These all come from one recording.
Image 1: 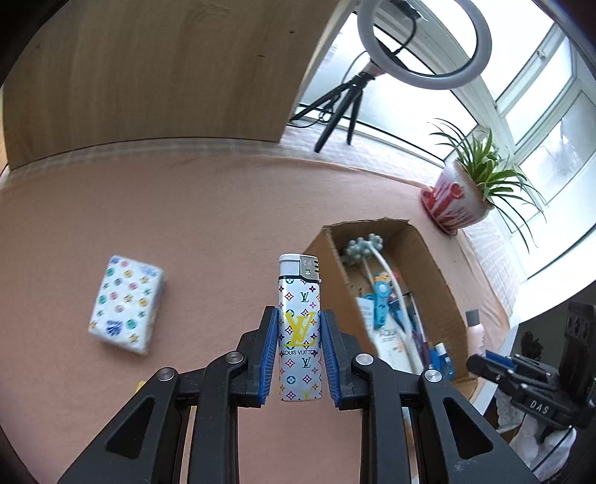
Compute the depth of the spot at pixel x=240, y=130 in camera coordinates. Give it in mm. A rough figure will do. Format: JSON {"result_mm": 338}
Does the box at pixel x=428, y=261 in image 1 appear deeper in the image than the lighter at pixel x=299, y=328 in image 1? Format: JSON {"result": true}
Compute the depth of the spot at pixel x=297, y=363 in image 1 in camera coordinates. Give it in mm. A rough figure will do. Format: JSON {"result_mm": 104}
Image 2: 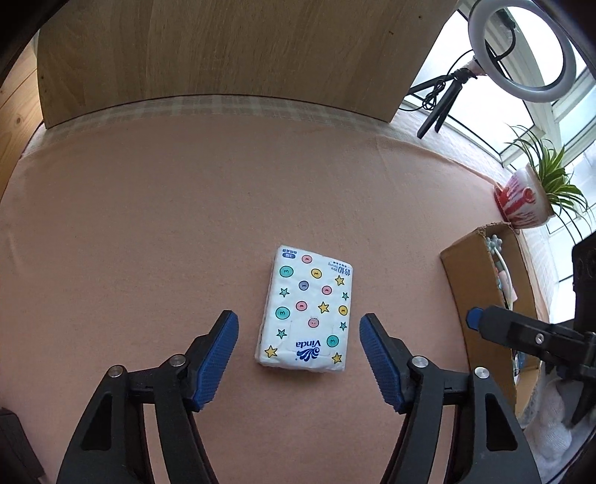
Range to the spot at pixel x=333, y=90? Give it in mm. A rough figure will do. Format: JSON {"result_mm": 262}
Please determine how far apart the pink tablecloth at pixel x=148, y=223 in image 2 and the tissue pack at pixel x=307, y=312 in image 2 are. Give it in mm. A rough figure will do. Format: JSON {"result_mm": 131}
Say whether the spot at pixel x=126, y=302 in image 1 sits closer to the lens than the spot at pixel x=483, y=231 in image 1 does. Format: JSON {"result": true}
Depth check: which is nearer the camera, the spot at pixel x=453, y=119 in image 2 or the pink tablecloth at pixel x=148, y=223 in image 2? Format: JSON {"result": "pink tablecloth at pixel x=148, y=223 in image 2"}
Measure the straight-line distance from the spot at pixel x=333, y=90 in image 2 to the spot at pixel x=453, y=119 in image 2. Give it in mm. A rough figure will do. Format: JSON {"result_mm": 546}
